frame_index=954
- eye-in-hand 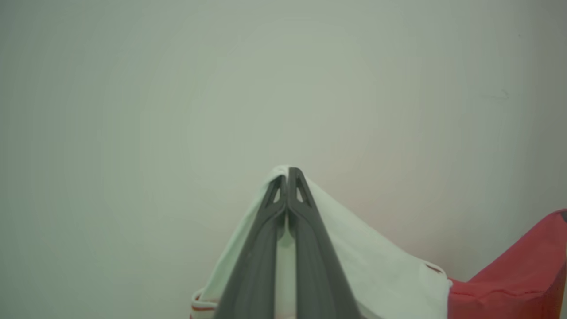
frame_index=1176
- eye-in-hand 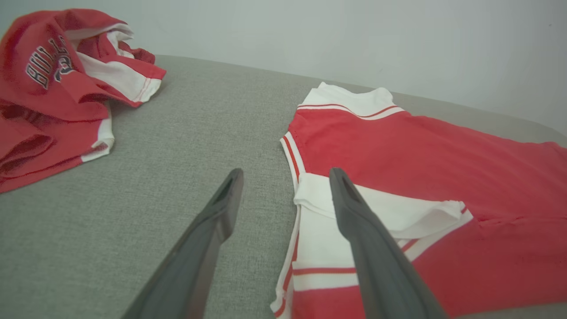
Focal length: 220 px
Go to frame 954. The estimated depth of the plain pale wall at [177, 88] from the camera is 0.279 m.
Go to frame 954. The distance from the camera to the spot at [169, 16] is 0.265 m.
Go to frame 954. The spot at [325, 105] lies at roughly 0.335 m from the camera.
